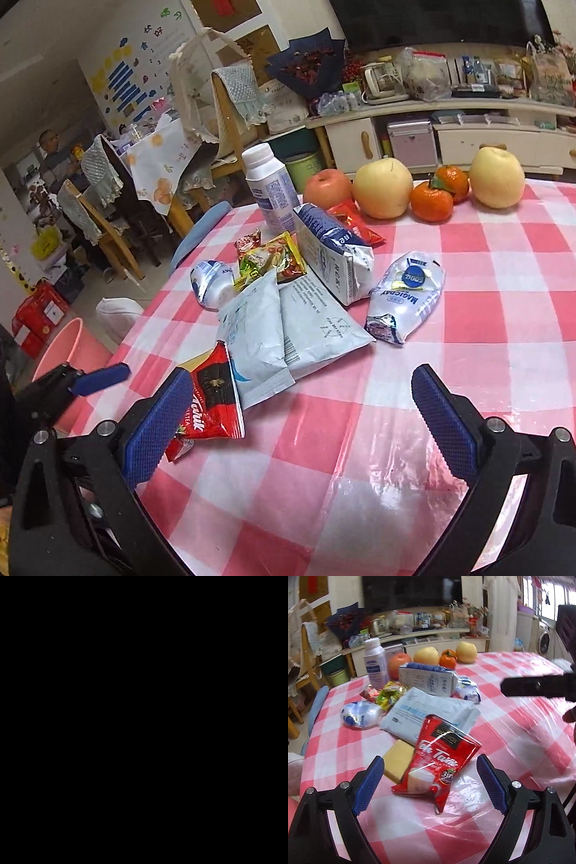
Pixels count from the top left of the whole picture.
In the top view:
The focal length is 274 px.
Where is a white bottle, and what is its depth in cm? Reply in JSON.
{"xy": [270, 187], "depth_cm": 33.6}
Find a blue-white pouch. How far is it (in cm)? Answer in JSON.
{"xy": [409, 301], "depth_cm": 20.6}
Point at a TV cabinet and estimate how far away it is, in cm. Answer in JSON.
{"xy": [480, 138], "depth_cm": 92.3}
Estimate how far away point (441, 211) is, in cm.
28.4
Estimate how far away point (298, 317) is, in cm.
24.2
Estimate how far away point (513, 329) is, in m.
0.173
